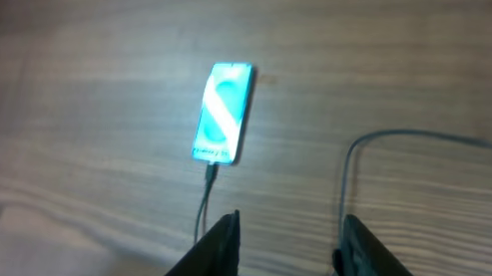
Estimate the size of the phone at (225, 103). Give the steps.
True size ≈ 14.7 cm
Edges: (213, 162), (234, 63)
Size in pixels = sqrt((234 - 213)^2 + (162 - 63)^2) = 101 px
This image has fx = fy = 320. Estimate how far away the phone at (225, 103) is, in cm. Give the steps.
Distance from the camera = focal length * true size / size in pixels = 320 * 14.7 / 101 = 46.6 cm
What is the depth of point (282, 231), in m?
0.396
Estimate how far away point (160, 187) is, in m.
0.466
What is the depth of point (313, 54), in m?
0.453
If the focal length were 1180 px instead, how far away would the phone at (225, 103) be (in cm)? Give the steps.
Distance from the camera = focal length * true size / size in pixels = 1180 * 14.7 / 101 = 171.7 cm
